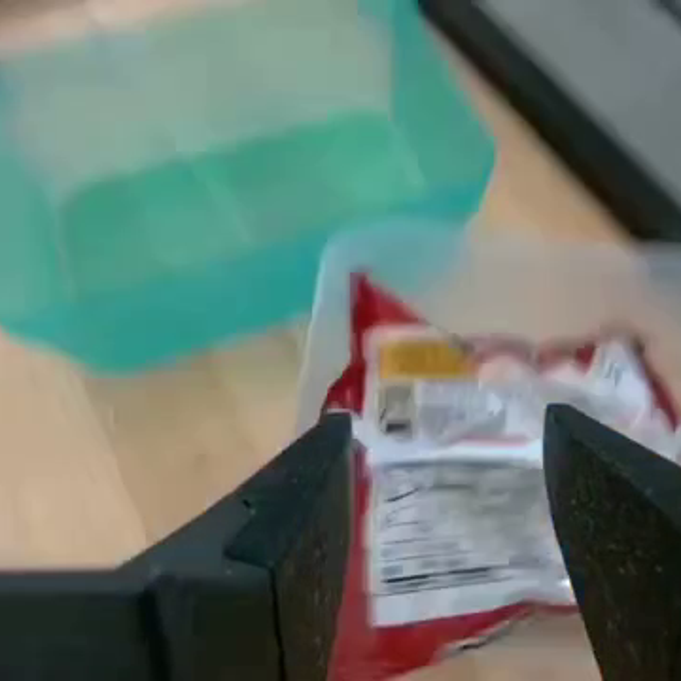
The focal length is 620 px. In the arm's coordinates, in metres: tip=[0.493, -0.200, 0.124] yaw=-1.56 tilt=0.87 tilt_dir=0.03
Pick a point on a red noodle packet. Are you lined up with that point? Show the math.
Red noodle packet: pixel (473, 481)
Going straight down, the gripper lands at: (433, 527)
Gap right in the image ≈ 0.011 m
Gap up in the image ≈ 0.012 m
Image right, in the arm's axes = (cos(yaw), sin(yaw)) = (cos(-1.56), sin(-1.56)) = (0.011, -1.000)
Image up, in the arm's axes = (-sin(yaw), cos(yaw)) = (1.000, 0.011)
Move = gap right × image right + gap up × image up = 0.011 × (0.011, -1.000) + 0.012 × (1.000, 0.011) = (0.012, -0.011) m
New position = tip + move = (0.493, -0.200) + (0.012, -0.011) = (0.505, -0.211) m
Length of the move = √(0.012² + (-0.011)²) = 0.016 m
Lined up (within 0.02 m)? 0.016 < 0.02, so yes
